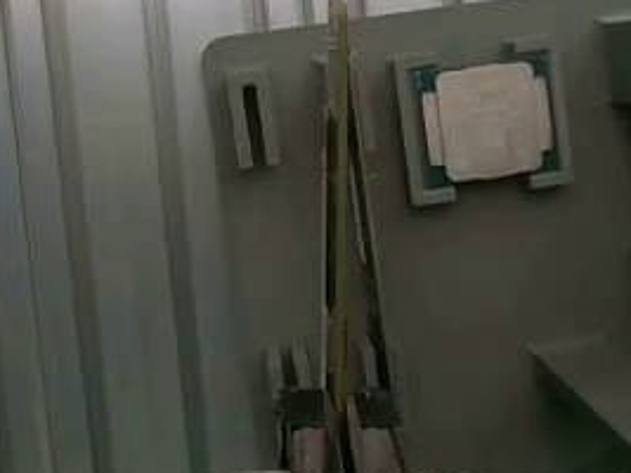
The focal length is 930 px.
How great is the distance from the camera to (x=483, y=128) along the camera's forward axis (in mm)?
358

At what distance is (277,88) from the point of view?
0.359 meters

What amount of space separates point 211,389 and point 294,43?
14.5 cm

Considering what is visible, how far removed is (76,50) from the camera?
36.1cm

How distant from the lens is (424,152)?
0.360 meters

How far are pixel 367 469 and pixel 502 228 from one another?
0.267 m

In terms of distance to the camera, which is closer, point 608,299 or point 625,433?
point 625,433

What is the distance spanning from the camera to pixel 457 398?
39.2 centimetres

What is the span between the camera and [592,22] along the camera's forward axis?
367 mm

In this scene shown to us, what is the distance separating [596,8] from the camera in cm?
36.7

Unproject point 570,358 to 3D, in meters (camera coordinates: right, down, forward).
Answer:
(0.101, 0.047, 0.380)

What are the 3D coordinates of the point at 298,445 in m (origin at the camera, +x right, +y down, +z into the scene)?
(-0.002, 0.028, 0.131)

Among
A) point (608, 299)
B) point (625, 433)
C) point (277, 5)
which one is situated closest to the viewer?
point (625, 433)

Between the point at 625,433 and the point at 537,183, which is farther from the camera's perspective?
the point at 537,183

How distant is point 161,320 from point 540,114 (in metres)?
0.172

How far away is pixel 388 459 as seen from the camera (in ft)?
0.413

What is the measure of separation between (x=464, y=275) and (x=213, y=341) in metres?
0.105

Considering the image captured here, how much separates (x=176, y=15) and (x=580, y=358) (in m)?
0.210

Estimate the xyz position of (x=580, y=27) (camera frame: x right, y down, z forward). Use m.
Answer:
(0.106, -0.084, 0.367)

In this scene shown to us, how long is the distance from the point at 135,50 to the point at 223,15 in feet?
0.123

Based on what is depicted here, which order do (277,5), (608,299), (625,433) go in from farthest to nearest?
(608,299) > (277,5) > (625,433)

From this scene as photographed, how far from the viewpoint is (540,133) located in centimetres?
36.1
